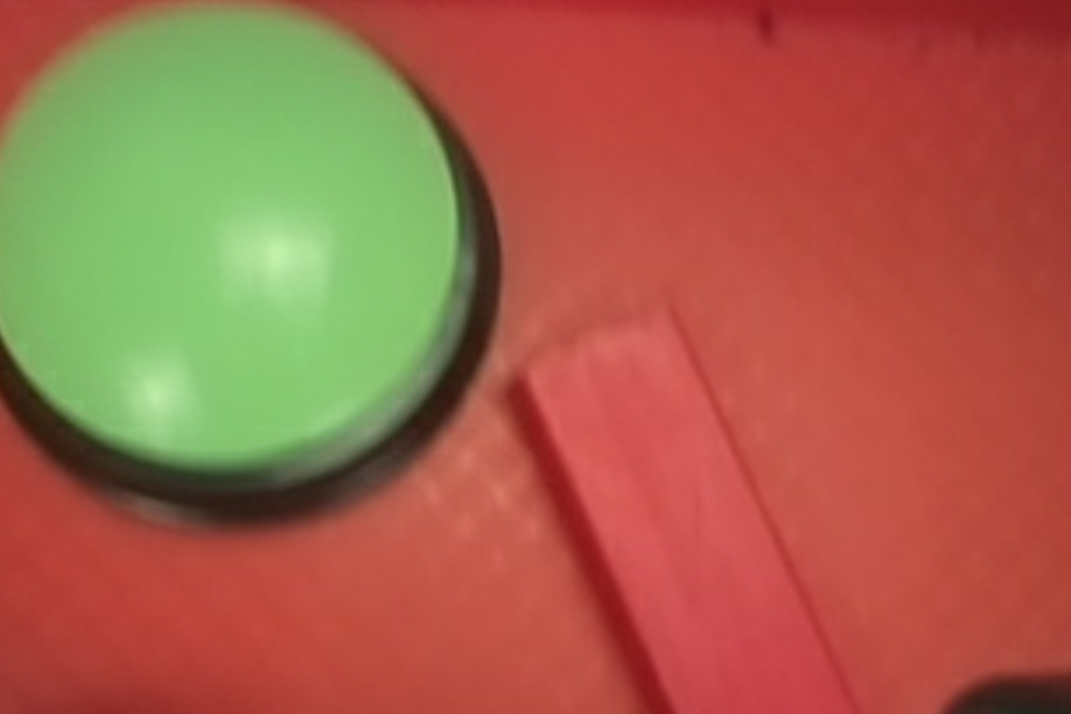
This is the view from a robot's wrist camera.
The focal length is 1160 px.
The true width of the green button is seventy-two millimetres.
